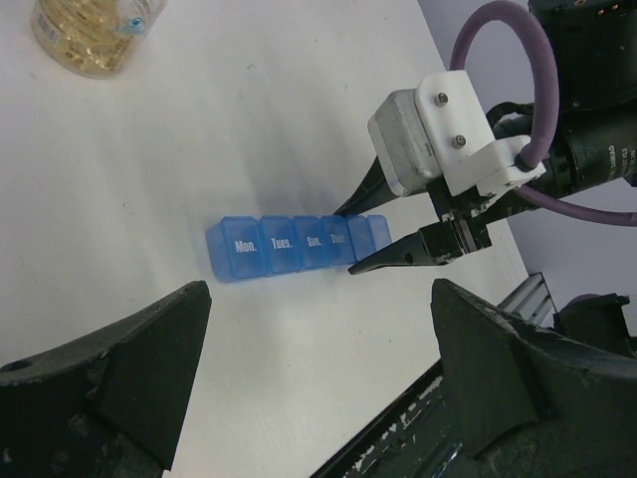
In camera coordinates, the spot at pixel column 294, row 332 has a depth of 0.272 m.
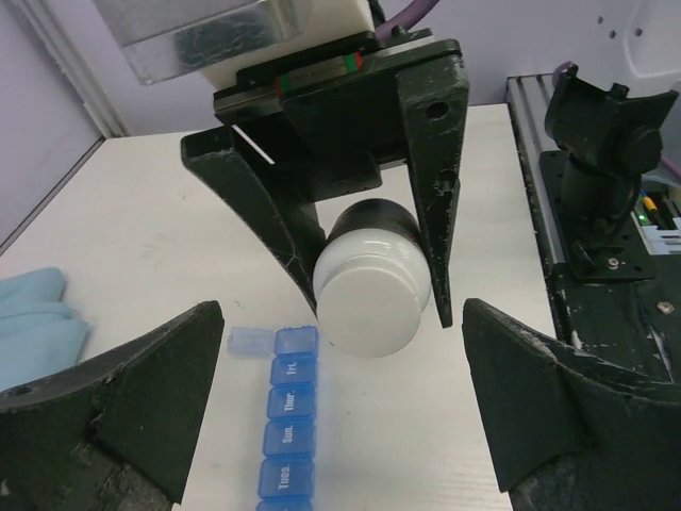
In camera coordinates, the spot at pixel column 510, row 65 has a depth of 0.638 m.
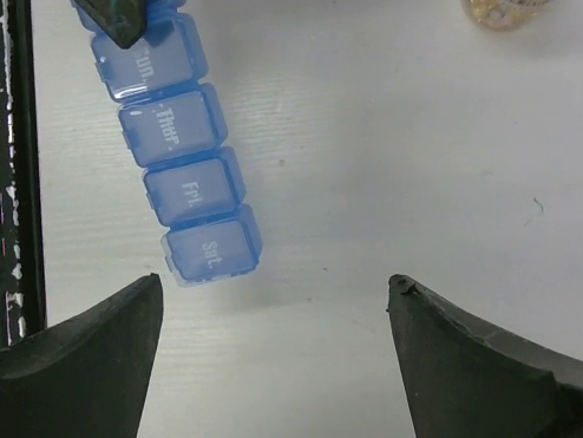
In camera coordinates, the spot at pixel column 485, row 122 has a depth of 0.287 m.
